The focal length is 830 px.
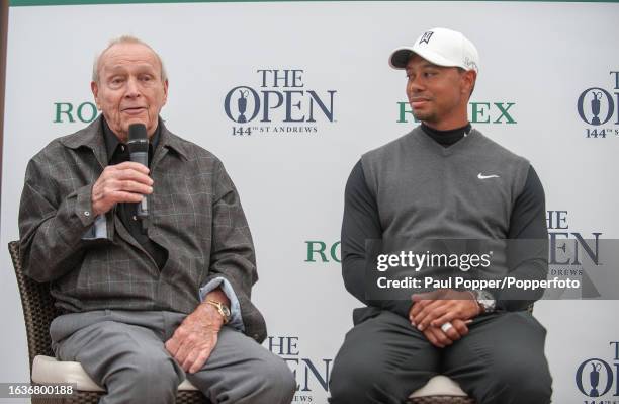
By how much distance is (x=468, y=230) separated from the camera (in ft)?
9.67

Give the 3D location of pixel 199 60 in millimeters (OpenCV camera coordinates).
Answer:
(-564, -728, 4289)

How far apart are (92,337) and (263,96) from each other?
1915 mm

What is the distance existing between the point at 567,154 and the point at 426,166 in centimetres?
141

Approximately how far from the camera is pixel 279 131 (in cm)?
425

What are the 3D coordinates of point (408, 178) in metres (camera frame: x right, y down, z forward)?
(0.36, -0.08, 3.04)

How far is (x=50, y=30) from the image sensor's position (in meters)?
4.33

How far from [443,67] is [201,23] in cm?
161

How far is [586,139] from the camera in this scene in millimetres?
4184

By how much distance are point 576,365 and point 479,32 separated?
1.72 metres

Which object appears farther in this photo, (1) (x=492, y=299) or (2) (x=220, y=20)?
(2) (x=220, y=20)

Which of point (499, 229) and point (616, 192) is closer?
point (499, 229)

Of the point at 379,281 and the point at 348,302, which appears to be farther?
the point at 348,302

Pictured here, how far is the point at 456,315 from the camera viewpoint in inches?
109

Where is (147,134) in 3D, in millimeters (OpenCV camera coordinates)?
(-559, -233, 2875)

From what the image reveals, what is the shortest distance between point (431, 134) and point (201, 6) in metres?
1.69

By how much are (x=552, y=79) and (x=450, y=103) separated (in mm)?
1252

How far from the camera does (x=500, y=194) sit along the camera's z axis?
3002 mm

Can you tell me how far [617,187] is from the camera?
4141mm

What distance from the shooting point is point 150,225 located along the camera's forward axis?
9.57 feet

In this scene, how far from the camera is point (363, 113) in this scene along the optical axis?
421 cm
